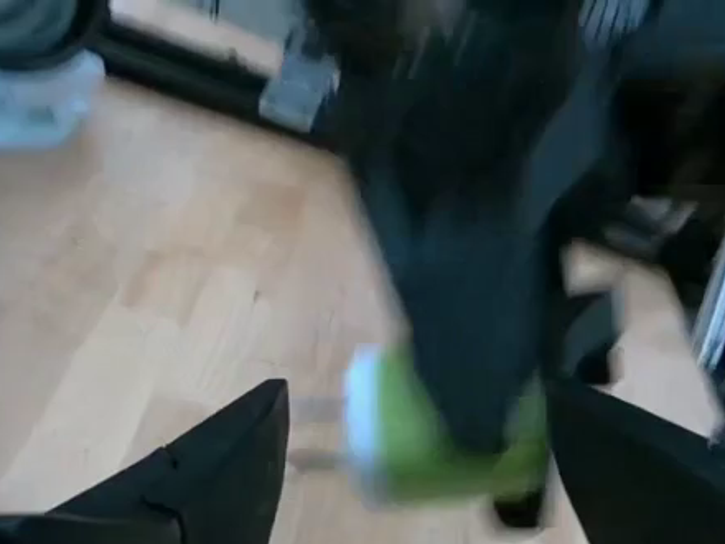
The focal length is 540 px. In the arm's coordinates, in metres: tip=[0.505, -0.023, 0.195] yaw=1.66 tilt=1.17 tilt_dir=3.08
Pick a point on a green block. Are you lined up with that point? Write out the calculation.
Green block: pixel (435, 437)
Going straight down, the gripper lands at: (414, 395)
Offset right in the image: about 0.003 m
Offset up in the image: about -0.009 m
Image right, in the arm's axes = (cos(yaw), sin(yaw)) = (cos(1.66), sin(1.66)) = (-0.089, 0.996)
Image up, in the arm's axes = (-sin(yaw), cos(yaw)) = (-0.996, -0.089)
Move = offset right * image right + offset up * image up = 0.003 * (-0.089, 0.996) + (-0.009) * (-0.996, -0.089) = (0.009, 0.004) m
New position = tip + move = (0.505, -0.023) + (0.009, 0.004) = (0.514, -0.019) m
Length of the move = sqrt(0.009^2 + 0.004^2) = 0.010 m
Lined up (within 0.02 m)? 0.010 < 0.02, so yes
